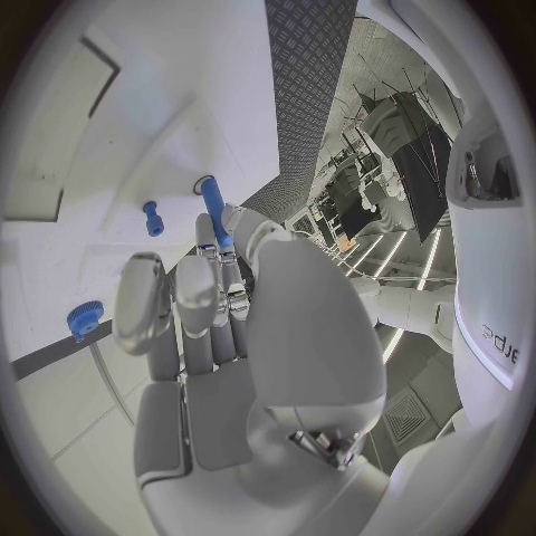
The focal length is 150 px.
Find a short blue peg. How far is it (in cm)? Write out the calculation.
Location: (153, 218)
Edges: (150, 201), (156, 236)
Size in pixels = √((156 − 150)² + (236 − 201)²) = 36 px
Actual size ≈ 2.4 cm
Distance = focal length × actual size / size in pixels = 150 × 2.4 / 36 = 10.0 cm
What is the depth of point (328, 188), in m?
2.250
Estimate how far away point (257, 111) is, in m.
0.090
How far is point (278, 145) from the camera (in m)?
0.157
